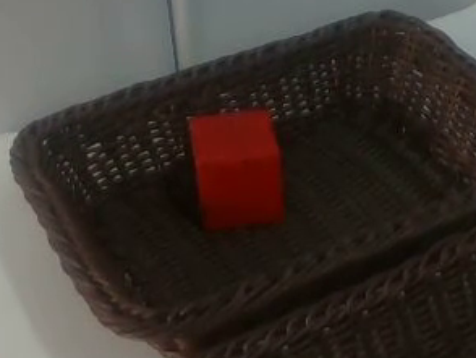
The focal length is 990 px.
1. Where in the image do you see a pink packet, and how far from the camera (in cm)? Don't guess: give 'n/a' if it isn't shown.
n/a
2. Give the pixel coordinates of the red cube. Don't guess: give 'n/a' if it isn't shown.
(x=237, y=167)
